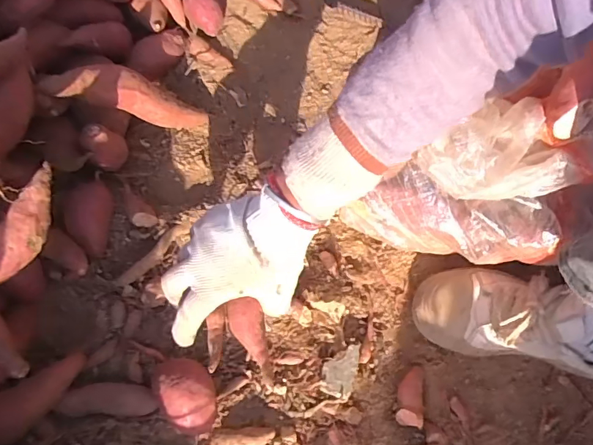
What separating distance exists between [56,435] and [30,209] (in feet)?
0.78

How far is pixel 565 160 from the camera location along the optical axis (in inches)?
15.36

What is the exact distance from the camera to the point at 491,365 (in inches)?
20.54

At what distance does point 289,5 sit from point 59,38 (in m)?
0.30

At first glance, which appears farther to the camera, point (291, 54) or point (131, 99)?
point (291, 54)

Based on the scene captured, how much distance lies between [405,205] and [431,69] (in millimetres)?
223

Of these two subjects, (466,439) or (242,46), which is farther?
(242,46)

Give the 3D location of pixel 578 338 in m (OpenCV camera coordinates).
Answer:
(0.268, 0.110, 0.442)

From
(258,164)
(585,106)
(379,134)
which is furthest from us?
(258,164)

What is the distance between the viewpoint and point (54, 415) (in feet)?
1.49

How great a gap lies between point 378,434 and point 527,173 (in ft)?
0.99

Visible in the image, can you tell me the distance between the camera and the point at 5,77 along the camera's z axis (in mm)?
422

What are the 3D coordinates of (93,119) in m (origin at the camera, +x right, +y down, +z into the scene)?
(-0.232, -0.118, 0.532)

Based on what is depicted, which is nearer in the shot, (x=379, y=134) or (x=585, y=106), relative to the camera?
(x=379, y=134)

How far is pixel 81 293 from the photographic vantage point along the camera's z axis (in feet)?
1.66

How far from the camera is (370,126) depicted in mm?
311

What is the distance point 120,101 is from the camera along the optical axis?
0.50 m

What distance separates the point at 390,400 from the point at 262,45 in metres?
0.47

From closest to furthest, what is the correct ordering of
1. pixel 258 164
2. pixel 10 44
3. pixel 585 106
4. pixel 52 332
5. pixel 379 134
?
pixel 379 134, pixel 585 106, pixel 10 44, pixel 52 332, pixel 258 164

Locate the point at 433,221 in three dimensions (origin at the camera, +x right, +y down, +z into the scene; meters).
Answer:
(0.141, -0.001, 0.480)

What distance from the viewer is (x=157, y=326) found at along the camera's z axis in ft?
1.63

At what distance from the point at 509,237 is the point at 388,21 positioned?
34.4 centimetres

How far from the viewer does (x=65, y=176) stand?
0.53 metres
